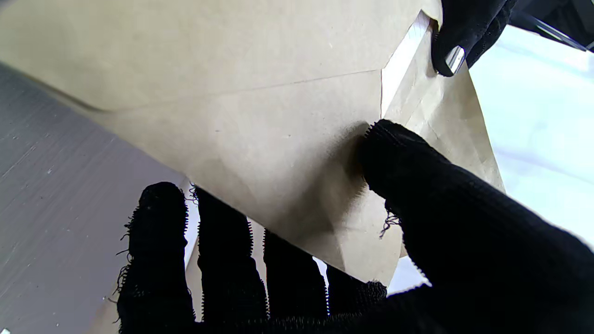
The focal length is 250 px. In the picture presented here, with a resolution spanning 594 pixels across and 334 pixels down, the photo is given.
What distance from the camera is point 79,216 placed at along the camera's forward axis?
0.264 metres

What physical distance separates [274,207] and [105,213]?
0.309 metres

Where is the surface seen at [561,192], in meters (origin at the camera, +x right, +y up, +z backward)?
(0.651, -0.062, -0.602)

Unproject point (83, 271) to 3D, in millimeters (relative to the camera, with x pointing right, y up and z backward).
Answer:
(-258, -129, -309)

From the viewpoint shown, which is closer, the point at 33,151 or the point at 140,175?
the point at 33,151

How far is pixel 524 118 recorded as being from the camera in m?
0.712

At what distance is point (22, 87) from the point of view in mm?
168

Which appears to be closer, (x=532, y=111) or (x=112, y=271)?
(x=112, y=271)

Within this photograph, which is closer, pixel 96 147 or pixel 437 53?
pixel 437 53

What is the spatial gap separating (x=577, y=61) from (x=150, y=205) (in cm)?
139.6

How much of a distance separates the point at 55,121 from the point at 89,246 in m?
0.174

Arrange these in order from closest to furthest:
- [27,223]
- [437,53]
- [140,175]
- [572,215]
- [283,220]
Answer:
[283,220], [437,53], [27,223], [140,175], [572,215]

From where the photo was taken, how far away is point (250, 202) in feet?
0.288

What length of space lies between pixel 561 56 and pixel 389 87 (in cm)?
123.9

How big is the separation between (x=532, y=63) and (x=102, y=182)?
122.4 cm

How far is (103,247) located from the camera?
0.328m

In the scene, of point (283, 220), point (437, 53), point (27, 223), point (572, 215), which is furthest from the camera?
point (572, 215)

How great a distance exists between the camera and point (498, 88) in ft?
2.495

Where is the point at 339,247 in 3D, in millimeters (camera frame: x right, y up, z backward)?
(19, -33, -104)

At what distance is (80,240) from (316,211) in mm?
315

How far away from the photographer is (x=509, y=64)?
0.824 meters

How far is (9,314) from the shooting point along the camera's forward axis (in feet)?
0.749

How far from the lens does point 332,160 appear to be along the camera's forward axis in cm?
10.2
